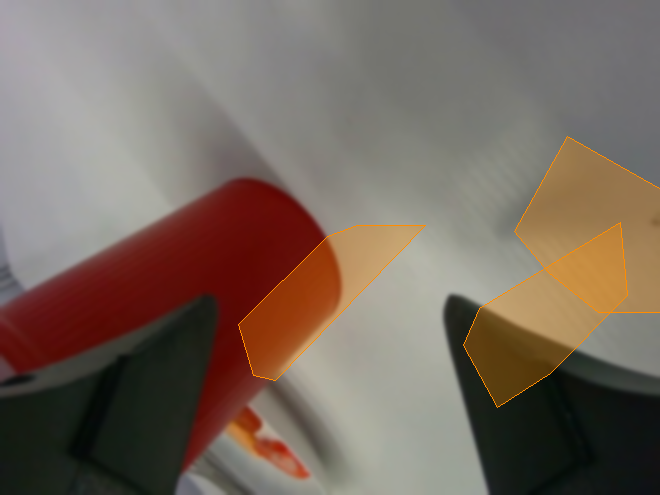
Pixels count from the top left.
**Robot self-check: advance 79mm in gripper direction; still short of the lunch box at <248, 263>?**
no

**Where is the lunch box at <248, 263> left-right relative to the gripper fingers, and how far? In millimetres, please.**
37mm left

